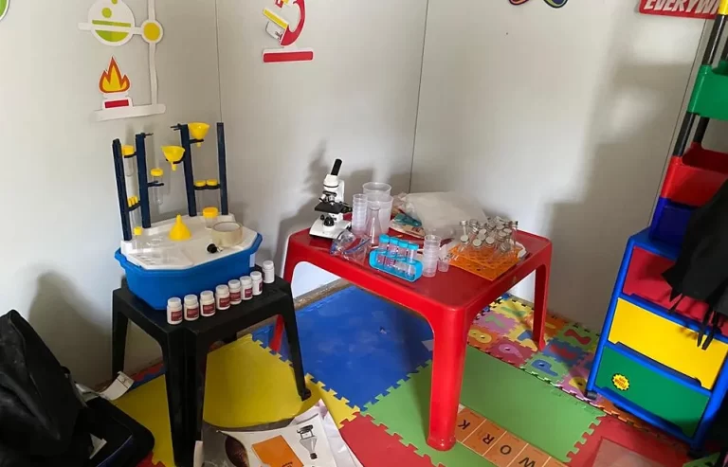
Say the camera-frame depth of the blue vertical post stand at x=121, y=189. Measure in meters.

That's 2.088m.

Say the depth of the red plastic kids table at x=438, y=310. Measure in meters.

That's 2.132m.

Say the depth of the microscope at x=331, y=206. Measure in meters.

That's 2.460m.

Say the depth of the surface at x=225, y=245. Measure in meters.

That's 2.204m.

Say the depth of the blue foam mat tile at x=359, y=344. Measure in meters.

That's 2.658m.

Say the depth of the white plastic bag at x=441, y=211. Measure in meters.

That's 2.563m.

